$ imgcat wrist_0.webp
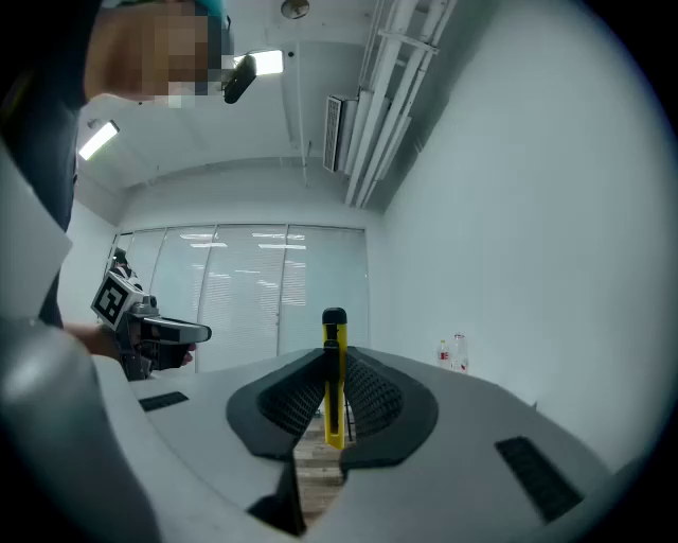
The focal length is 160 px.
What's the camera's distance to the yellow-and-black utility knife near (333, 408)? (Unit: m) 0.09 m
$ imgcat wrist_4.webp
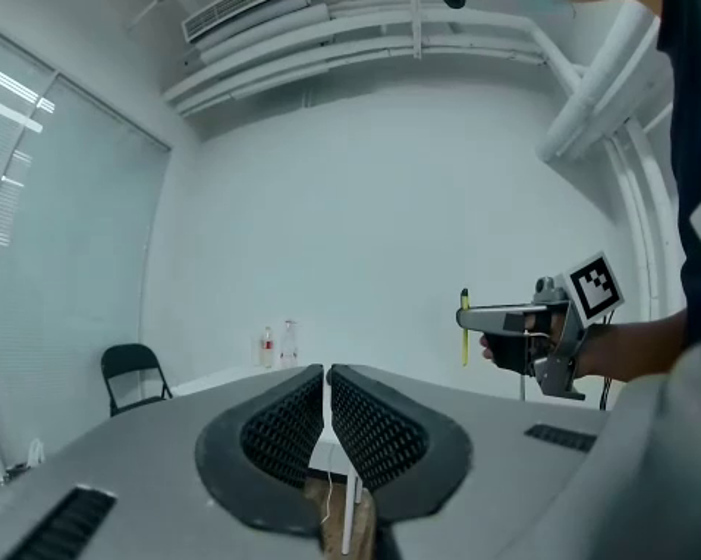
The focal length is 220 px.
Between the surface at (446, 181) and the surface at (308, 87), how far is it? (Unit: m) 1.48 m
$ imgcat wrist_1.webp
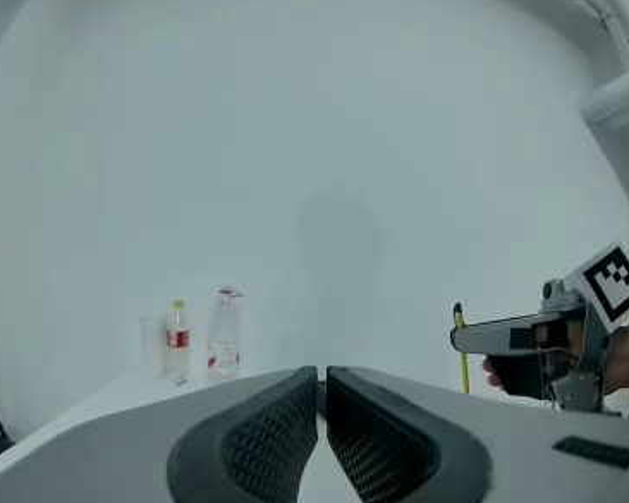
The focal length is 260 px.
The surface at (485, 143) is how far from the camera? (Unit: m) 0.83 m
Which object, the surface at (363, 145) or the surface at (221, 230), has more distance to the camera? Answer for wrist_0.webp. The surface at (221, 230)
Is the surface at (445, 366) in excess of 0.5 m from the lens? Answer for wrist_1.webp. Yes
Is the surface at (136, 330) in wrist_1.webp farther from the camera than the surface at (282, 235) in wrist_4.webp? No
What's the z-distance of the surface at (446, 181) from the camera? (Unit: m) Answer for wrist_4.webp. 1.22 m
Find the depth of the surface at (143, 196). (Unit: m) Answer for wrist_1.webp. 0.74 m
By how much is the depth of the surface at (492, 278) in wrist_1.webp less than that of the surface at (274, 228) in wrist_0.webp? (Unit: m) 1.35 m
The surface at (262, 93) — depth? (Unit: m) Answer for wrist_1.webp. 0.79 m
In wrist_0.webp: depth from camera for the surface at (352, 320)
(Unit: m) 1.94 m
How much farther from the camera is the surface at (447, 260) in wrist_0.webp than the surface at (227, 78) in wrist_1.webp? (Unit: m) 0.26 m
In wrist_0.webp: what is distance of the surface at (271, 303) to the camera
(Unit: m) 1.88 m
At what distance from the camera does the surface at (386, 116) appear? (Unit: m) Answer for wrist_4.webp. 1.33 m
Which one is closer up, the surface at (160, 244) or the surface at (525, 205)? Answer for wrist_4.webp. The surface at (525, 205)
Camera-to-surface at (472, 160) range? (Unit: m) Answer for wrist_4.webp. 1.19 m
